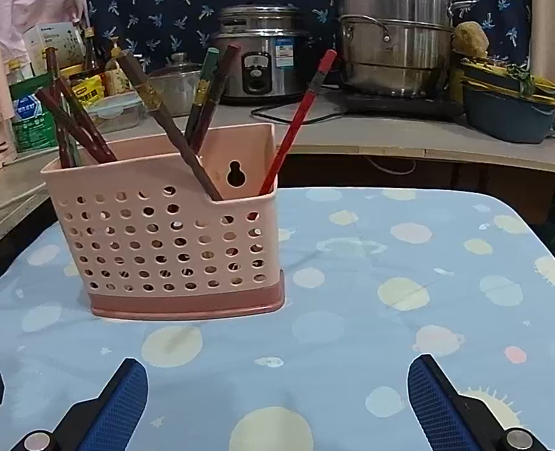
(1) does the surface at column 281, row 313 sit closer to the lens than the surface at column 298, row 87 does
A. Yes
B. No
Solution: A
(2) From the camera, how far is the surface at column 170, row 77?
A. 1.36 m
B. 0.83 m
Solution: B
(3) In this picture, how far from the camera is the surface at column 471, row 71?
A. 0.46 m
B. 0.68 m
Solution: B
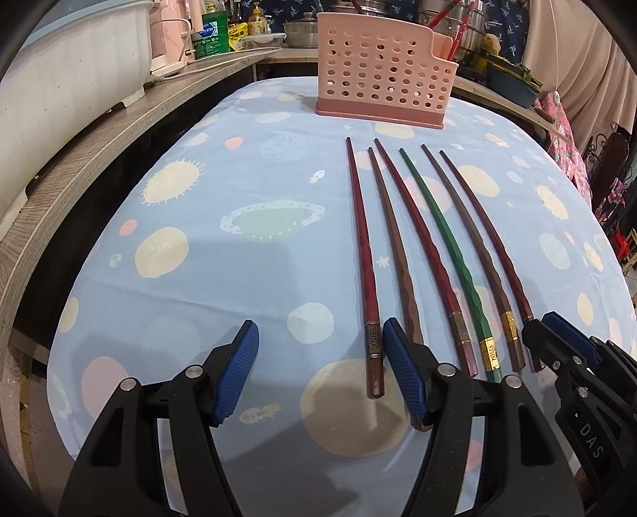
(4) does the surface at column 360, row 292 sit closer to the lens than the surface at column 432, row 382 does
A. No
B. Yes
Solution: A
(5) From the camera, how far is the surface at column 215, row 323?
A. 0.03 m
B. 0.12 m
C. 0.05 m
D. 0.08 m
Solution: B
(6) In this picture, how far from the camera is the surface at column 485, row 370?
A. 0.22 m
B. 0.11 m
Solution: B
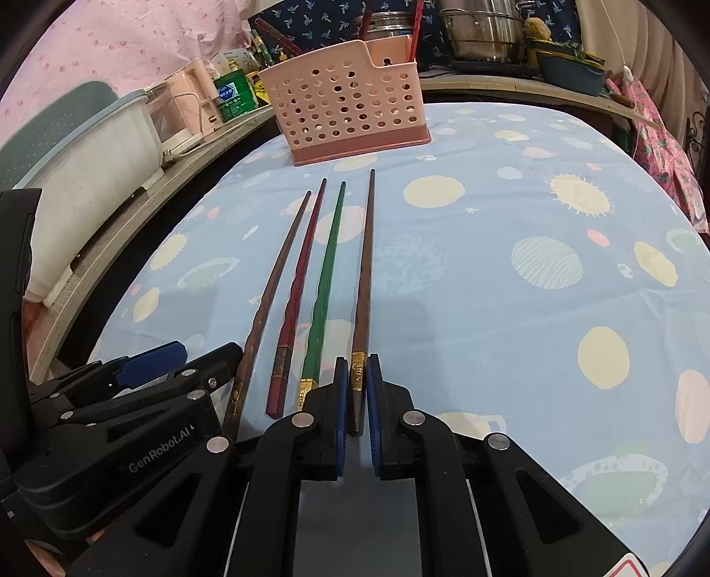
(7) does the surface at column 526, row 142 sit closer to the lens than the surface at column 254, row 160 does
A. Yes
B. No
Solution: A
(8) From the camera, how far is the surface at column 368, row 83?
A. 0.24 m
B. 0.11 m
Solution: A
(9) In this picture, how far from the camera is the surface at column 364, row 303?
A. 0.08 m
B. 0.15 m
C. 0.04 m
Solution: B
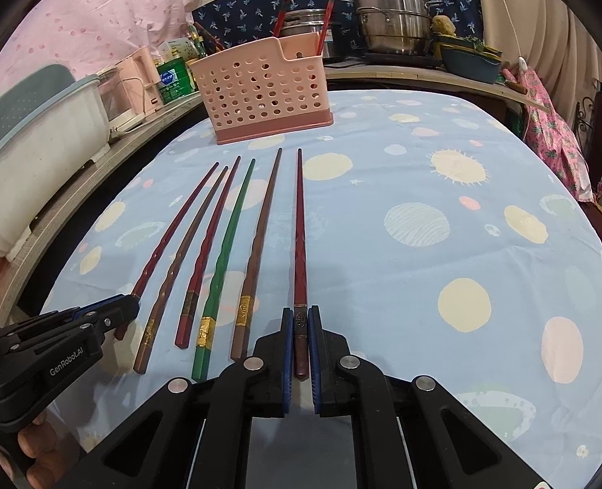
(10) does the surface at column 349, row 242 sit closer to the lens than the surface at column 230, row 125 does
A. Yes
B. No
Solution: A
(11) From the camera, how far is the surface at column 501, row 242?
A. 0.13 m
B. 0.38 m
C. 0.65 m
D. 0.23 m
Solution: A
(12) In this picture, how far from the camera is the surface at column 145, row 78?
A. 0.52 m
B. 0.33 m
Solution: A
